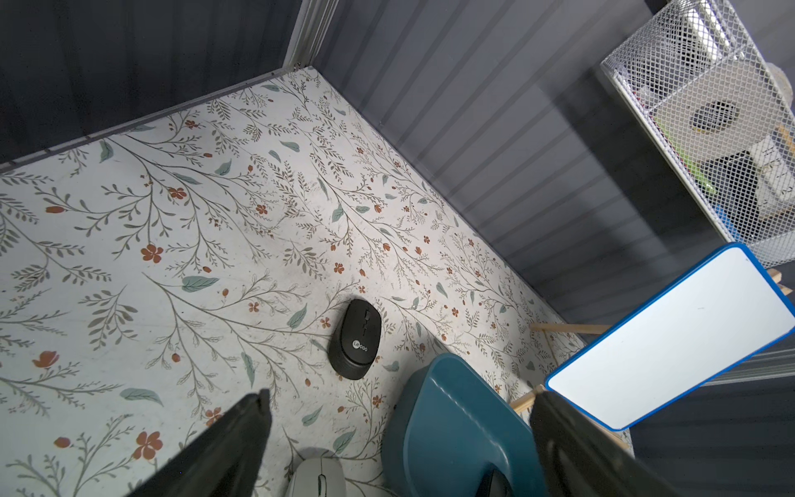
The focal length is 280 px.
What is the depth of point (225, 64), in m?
0.46
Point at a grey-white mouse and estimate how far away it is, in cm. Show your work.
Location: (319, 478)
Endpoints: (292, 477), (343, 477)
Apparent span = 343 - 292 = 51 px
True span ≈ 5.0 cm
Distance = focal length · true span / apparent span = 280 · 5.0 / 51 = 27.5 cm
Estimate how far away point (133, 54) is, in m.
0.32
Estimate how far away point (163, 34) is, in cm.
33.5
